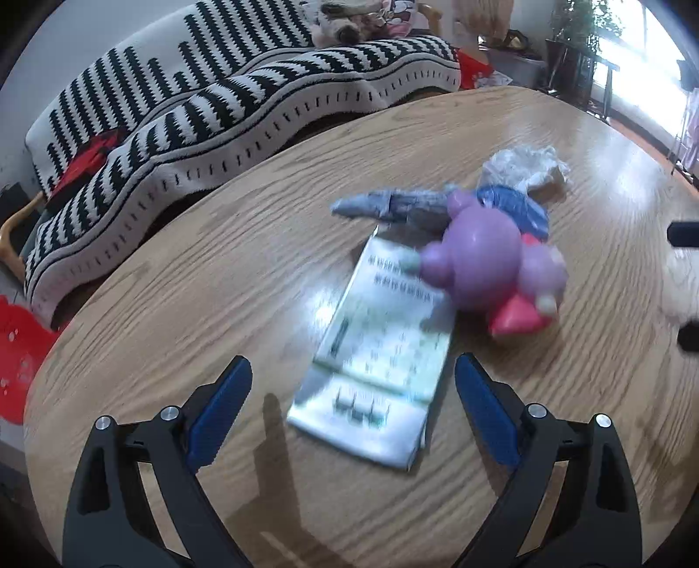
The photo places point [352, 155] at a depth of two hundred thirty-four millimetres.
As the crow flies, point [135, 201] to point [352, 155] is five hundred thirty-six millimetres.
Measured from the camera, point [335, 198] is two hundred millimetres away.
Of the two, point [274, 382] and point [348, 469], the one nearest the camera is point [348, 469].
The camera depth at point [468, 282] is ninety-eight millimetres.
